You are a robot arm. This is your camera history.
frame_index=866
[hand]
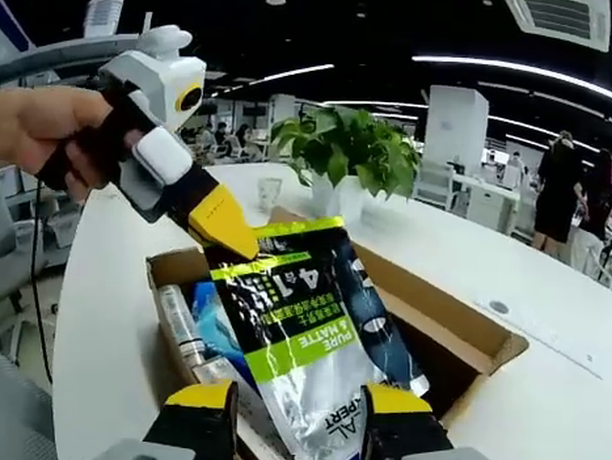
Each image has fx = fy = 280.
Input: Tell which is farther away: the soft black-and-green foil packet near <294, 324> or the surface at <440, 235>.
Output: The surface at <440, 235>
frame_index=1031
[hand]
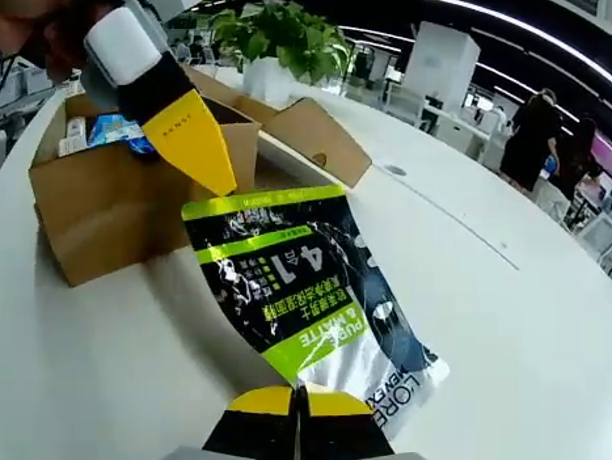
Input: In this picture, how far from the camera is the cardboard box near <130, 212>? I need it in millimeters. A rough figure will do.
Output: 148 millimeters
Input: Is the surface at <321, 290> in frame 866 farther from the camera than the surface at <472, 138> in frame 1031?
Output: No
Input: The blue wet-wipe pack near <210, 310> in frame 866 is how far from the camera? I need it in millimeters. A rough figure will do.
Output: 284 millimeters
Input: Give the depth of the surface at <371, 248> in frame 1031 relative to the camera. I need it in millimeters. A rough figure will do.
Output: 247 millimeters
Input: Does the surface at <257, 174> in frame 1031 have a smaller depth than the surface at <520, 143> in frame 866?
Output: Yes
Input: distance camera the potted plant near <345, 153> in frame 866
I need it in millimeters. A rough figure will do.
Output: 601 millimeters
